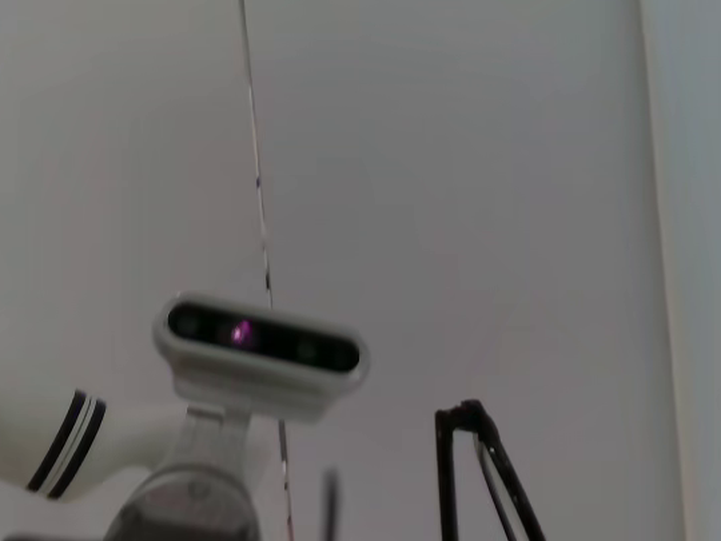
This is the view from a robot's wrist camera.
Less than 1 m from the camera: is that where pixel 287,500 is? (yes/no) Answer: yes
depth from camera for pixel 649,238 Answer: The camera is separated from pixel 649,238 by 0.76 m.
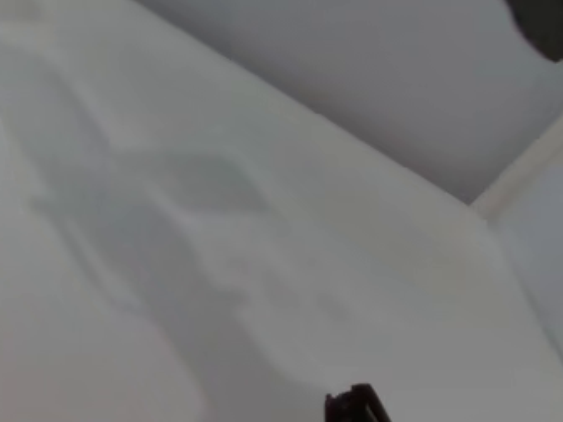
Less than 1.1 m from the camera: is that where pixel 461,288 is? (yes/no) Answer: yes
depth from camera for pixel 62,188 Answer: The camera is separated from pixel 62,188 by 0.43 m.
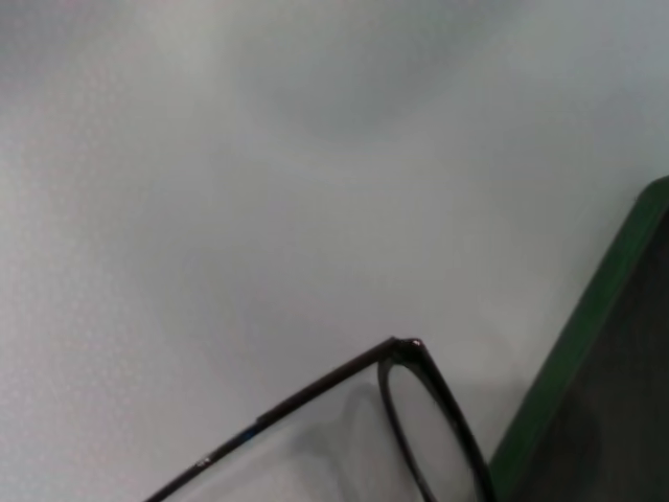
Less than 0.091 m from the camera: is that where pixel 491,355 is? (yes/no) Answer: no
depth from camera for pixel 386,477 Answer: The camera is separated from pixel 386,477 by 0.21 m.
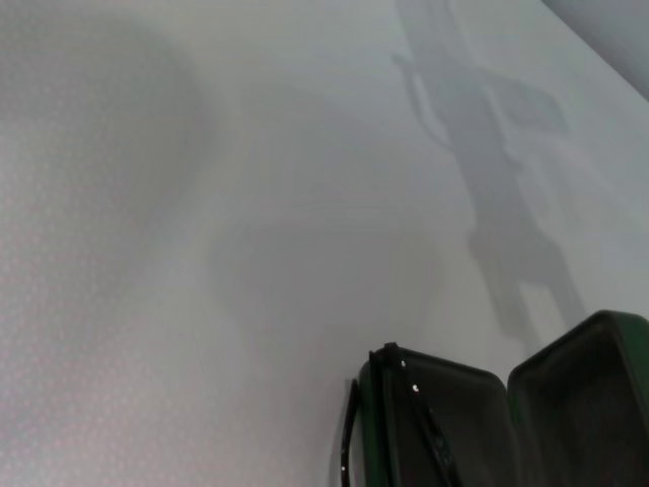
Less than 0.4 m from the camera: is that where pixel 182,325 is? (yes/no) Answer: yes
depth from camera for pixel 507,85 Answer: The camera is separated from pixel 507,85 by 0.43 m.
